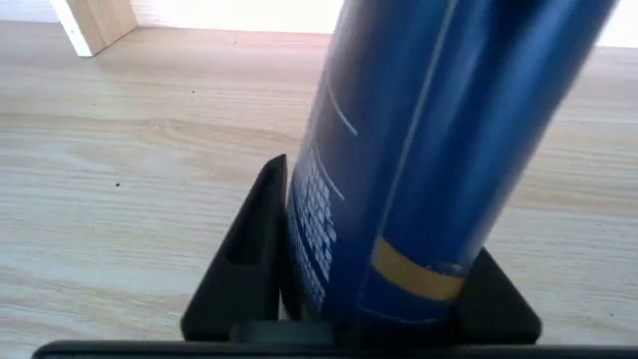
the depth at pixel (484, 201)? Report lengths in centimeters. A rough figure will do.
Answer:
6
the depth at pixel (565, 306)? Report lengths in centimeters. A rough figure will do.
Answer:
16
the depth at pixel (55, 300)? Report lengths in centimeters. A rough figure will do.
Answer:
16
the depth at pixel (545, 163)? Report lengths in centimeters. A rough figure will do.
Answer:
24
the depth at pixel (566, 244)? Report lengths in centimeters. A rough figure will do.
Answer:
19
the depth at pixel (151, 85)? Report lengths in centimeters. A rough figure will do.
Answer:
33
